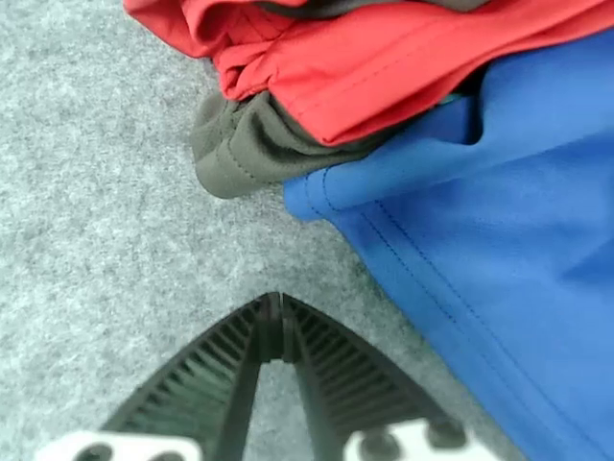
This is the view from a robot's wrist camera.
Question: is point (x=247, y=197) closer than 20 centimeters to the camera
Yes or no?
Answer: yes

Question: Which is the more distant of point (x=341, y=418) and point (x=326, y=198)?
Answer: point (x=326, y=198)

Question: What is the direct line distance between point (x=517, y=325) and point (x=341, y=418)? Measure in cm. Leave out the unit.
Answer: 8.2

Question: Compare the depth of point (x=148, y=223) and point (x=517, y=325). Which is farther?
Answer: point (x=148, y=223)

